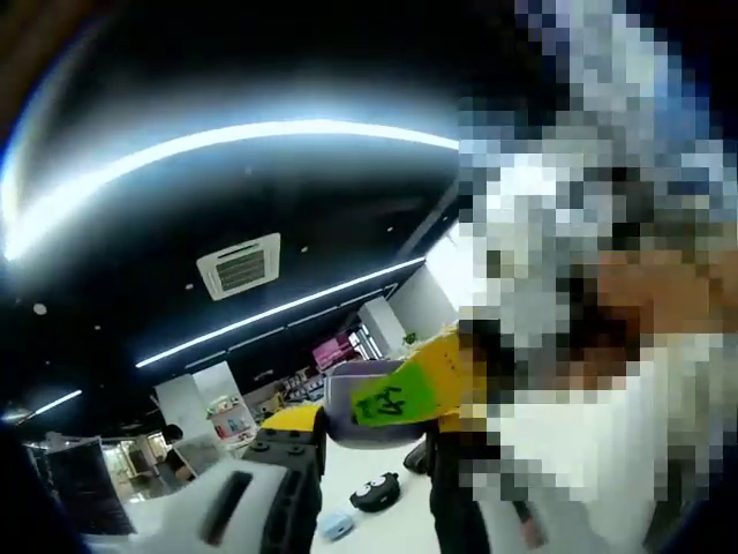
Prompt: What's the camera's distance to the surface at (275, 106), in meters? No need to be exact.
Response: approximately 1.31 m

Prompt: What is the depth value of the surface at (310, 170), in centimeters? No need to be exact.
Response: approximately 203 cm

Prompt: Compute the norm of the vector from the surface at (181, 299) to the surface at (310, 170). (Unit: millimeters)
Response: approximately 2136 mm

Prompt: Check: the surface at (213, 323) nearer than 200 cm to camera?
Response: no

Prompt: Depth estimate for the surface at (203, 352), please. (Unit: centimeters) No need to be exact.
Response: approximately 375 cm

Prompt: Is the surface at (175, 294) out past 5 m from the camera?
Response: no

